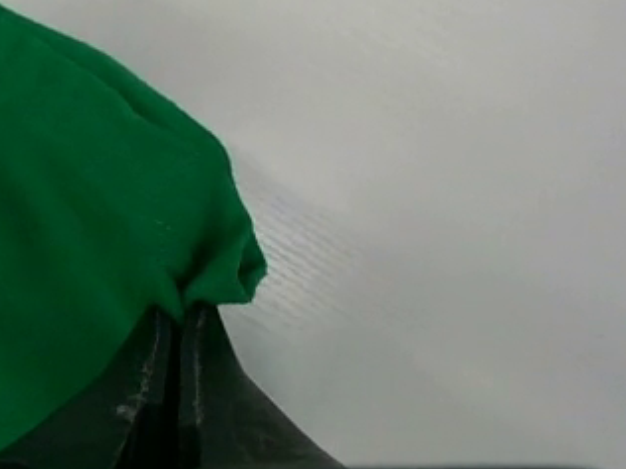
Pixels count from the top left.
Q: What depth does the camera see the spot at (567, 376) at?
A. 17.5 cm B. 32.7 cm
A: B. 32.7 cm
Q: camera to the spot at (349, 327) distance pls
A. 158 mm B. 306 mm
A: B. 306 mm
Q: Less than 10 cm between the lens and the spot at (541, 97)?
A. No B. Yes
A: A. No
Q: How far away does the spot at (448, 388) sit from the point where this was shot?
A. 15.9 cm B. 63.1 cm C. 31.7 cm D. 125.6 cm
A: C. 31.7 cm
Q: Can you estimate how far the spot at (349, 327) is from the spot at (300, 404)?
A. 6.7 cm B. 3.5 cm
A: B. 3.5 cm
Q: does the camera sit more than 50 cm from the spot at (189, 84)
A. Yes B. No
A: B. No
